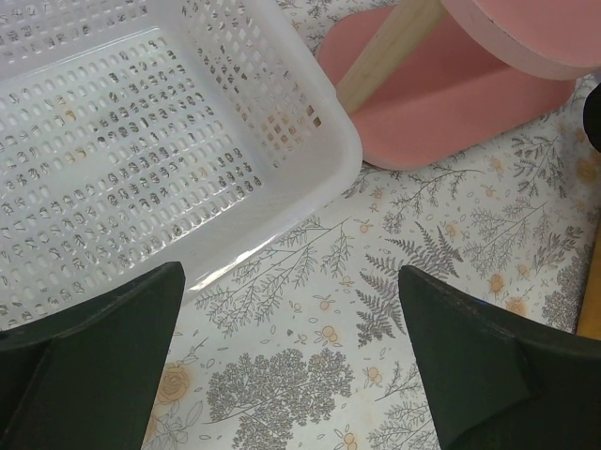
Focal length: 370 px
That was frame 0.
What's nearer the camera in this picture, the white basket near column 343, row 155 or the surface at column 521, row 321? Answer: The surface at column 521, row 321.
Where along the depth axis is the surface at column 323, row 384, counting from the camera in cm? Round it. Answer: 33 centimeters from the camera.
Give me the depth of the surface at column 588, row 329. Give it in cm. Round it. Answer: The camera is 41 centimeters from the surface at column 588, row 329.
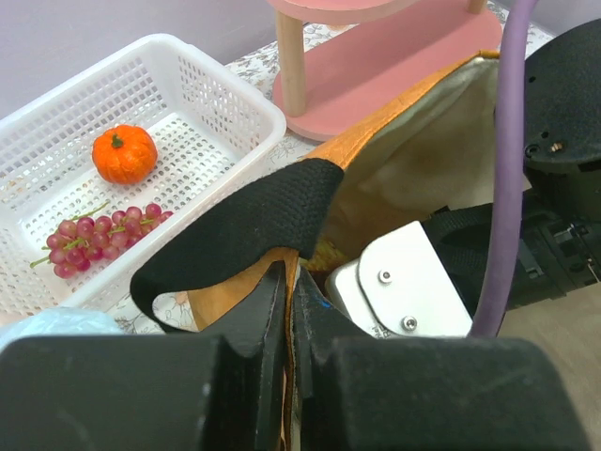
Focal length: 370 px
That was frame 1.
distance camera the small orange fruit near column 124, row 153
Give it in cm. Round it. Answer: 46 centimeters, roughly.
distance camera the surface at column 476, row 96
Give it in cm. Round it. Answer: 18 centimeters.
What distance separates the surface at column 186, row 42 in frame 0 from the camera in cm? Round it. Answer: 34 centimeters from the camera.
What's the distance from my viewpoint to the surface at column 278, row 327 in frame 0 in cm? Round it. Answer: 33 centimeters, roughly.
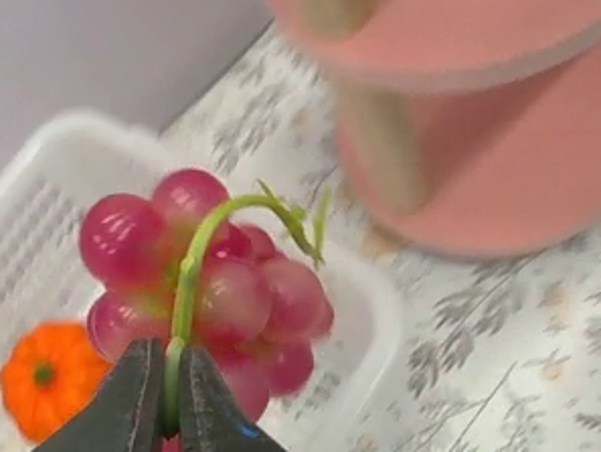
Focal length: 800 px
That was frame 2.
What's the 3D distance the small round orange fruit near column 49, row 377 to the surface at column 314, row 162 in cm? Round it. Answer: Just about 22 centimeters.
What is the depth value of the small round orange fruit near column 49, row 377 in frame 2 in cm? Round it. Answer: I'd estimate 45 centimeters.
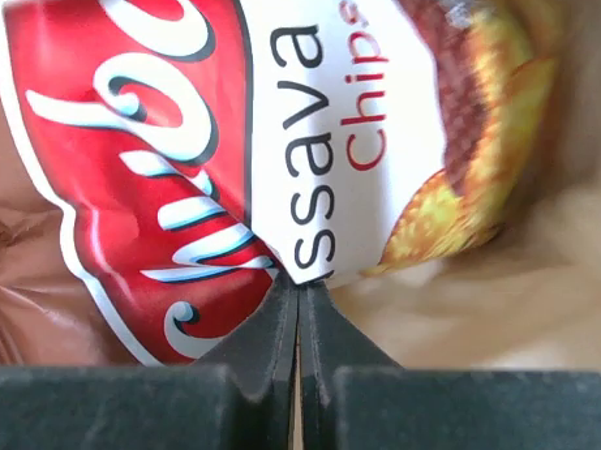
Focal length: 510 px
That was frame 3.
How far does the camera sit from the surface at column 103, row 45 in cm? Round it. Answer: It's about 11 centimeters away.
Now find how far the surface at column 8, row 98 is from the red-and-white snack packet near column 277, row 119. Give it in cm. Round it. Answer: It's about 6 centimeters.
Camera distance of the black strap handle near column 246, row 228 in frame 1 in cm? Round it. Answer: 13 centimeters, roughly.
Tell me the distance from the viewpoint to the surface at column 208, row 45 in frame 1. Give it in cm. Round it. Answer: Maybe 59 centimeters.
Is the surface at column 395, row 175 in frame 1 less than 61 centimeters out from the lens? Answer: Yes
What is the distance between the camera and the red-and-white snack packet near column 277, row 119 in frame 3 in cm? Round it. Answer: About 12 centimeters from the camera.
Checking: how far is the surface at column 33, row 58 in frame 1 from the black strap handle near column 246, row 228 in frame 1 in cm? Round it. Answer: roughly 50 centimeters
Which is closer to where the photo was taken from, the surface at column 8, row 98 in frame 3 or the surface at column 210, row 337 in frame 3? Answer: The surface at column 8, row 98 in frame 3.
